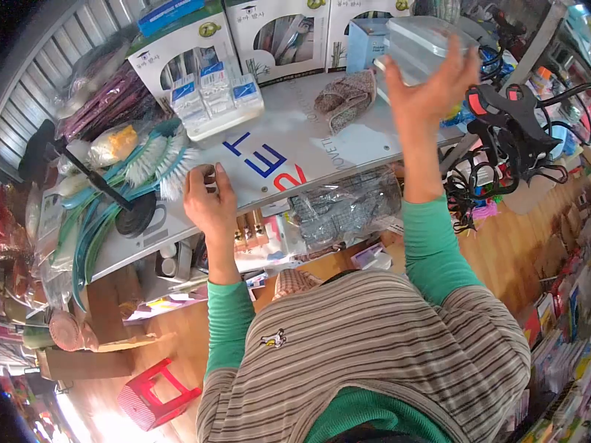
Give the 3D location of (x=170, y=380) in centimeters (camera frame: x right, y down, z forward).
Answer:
(-90.3, 109.5, 111.7)

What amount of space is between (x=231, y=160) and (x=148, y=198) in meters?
0.180

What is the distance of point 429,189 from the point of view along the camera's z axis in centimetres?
27.3

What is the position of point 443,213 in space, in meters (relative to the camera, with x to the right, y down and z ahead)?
(0.217, -0.013, 0.282)

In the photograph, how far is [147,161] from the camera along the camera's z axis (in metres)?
0.347

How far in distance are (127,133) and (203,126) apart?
162 mm

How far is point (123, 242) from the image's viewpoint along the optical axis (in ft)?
1.182

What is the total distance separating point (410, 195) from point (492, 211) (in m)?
1.137

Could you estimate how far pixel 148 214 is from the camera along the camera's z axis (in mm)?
366

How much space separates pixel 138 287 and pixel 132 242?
50.8cm

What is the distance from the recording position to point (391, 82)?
0.208m

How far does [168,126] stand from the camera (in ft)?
1.262

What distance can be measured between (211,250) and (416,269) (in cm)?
32.1

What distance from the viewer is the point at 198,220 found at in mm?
317

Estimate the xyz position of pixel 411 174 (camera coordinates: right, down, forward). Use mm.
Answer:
(152, -63, 267)

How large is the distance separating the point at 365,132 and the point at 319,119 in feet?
0.303

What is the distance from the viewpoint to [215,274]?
1.132 feet

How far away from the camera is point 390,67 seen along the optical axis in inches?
8.05
